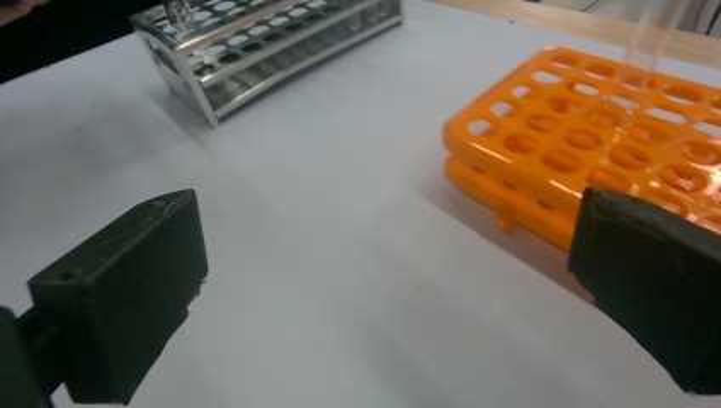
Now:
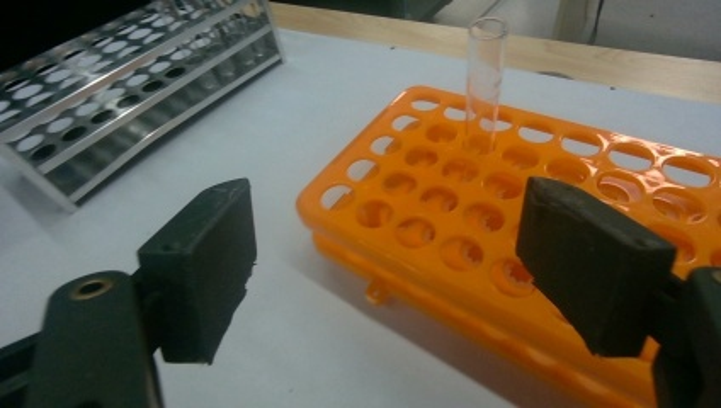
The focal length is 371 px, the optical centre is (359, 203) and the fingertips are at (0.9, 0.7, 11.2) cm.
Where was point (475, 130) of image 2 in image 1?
[618, 88]
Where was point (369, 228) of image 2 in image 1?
[517, 154]
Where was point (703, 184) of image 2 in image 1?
out of view
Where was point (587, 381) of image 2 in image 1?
out of view
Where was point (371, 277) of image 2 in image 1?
[499, 207]
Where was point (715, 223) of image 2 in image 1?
out of view
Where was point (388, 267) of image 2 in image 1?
[529, 191]
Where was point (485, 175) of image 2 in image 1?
[630, 125]
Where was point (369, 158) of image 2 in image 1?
[512, 101]
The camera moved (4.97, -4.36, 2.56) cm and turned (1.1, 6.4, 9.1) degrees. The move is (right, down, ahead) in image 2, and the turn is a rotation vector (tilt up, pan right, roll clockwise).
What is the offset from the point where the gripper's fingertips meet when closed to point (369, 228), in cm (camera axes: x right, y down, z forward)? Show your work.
Match in image 1: (517, 154)
Lens distortion: small
With the camera's turn undone = (517, 154) rotated by (-1.1, -6.4, -9.1) degrees = (461, 143)
Disparity in x = 461 - 369 = 92 px
Pixels from centre = 461 - 359 = 102 px
Depth = (focal length × move right - pixels from centre × move ahead) / disparity = (371 × 4.97 - 102 × 2.56) / 92 = (1843.87 - 261.12) / 92 = 1582.75 / 92 = 17.2 cm
Right of the camera = (x - centre x) × depth / focal length = (369 - 359) × 17.2 / 371 = 0.5 cm
Down from the camera = (y - centre y) × depth / focal length = (228 - 203) × 17.2 / 371 = 1.2 cm
From the fingertips = (right, down, depth) - fingertips = (0.5, 1.2, 17.2) - (0.9, 0.7, 11.2) = (-0.4, 0.5, 6.0) cm
Between the fingers? no
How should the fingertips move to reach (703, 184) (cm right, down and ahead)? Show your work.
Match in image 1: out of view, so can't triangulate
Estimated depth ≈ 17.1 cm
Right of the camera = (x - centre x) × depth / focal length = (703 - 359) × 17.1 / 371 = 15.9 cm
Down from the camera = (y - centre y) × depth / focal length = (184 - 203) × 17.1 / 371 = -0.9 cm
From the fingertips = (right, down, depth) - fingertips = (15.9, -0.9, 17.1) - (0.9, 0.7, 11.2) = (15.0, -1.6, 5.9) cm
Between the fingers? no
